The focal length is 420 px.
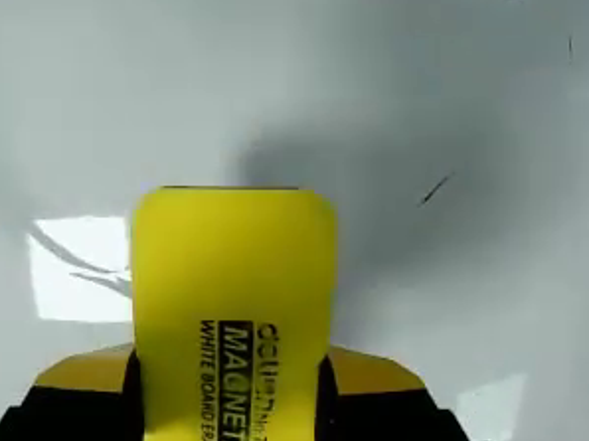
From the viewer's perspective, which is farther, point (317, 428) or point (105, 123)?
point (105, 123)

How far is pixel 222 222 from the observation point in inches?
3.64

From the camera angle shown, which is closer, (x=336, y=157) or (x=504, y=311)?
(x=336, y=157)

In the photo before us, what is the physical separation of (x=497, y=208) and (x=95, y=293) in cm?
19.5

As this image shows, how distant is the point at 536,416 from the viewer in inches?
8.55

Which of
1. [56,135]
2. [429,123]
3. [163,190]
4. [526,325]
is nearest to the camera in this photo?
[163,190]

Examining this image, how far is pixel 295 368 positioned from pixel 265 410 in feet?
0.04

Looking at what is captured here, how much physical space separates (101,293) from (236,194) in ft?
0.38

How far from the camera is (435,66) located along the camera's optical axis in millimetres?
177

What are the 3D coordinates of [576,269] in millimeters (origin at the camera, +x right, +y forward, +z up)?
(168, 205, -34)

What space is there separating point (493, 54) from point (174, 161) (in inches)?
6.40

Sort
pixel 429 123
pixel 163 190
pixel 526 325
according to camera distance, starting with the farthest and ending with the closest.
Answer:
pixel 526 325 → pixel 429 123 → pixel 163 190

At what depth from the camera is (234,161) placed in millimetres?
171

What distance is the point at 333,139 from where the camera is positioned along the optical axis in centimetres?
17.6

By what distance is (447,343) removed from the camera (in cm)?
19.7

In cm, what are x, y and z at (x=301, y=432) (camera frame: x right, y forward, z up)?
(0.4, 9.9, -5.5)

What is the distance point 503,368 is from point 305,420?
0.16 meters

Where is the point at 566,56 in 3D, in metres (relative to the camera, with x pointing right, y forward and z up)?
(0.159, 0.187, 0.085)

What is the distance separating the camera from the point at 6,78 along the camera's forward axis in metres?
0.15

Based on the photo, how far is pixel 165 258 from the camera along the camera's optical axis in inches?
3.57

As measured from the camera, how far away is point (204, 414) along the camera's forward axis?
0.310ft

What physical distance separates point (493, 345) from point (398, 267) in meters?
0.08

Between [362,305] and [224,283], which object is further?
[362,305]
